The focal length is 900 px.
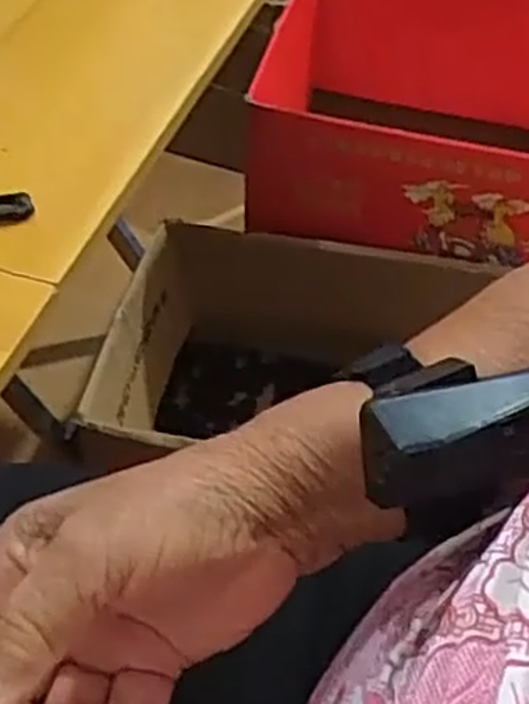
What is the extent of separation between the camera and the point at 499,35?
1.108 m

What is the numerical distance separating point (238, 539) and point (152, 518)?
0.094 feet

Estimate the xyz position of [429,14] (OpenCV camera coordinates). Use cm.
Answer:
(20.7, -42.1, 112.2)

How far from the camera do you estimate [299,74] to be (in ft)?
3.800

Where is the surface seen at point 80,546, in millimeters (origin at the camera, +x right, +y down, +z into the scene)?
(-52, 55, 258)

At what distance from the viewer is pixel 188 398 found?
1.088 metres

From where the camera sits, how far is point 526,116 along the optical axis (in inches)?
47.44

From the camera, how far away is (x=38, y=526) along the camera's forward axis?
288 mm

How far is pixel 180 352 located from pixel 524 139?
564 mm

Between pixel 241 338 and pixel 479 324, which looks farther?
pixel 241 338

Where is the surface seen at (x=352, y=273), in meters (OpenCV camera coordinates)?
(0.099, -0.087, 0.996)

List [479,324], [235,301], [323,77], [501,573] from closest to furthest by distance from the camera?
[501,573], [479,324], [235,301], [323,77]

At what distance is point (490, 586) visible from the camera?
0.801 ft

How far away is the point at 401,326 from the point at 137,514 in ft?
2.672

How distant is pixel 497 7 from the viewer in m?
1.080

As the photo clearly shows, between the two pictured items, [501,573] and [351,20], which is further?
[351,20]

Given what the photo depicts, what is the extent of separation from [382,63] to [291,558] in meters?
0.993

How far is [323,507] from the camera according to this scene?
0.294 m

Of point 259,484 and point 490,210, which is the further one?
point 490,210

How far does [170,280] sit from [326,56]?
14.52 inches

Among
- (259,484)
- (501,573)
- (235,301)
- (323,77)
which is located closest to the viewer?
(501,573)

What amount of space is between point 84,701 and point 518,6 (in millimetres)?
1019

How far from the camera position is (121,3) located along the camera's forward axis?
766 mm
